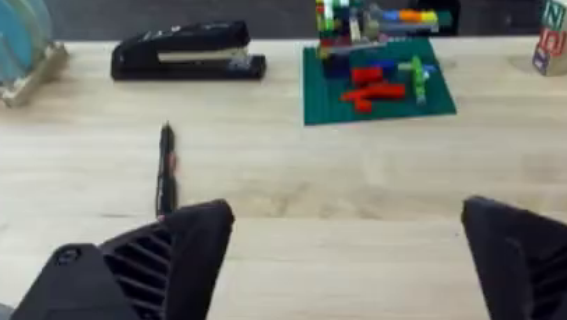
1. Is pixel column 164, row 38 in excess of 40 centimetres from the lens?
yes
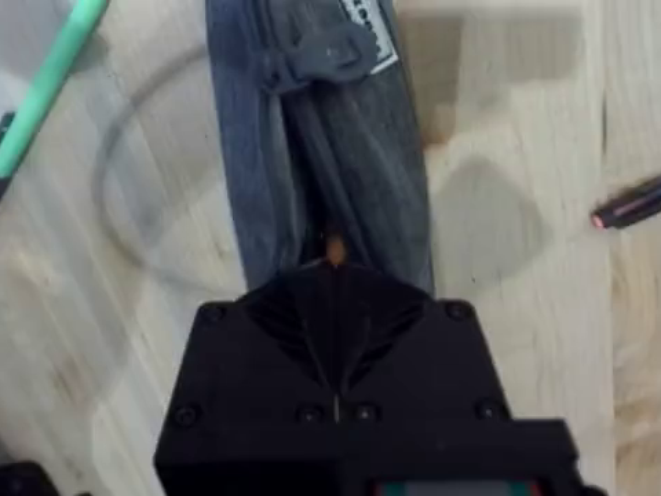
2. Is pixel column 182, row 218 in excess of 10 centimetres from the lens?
yes
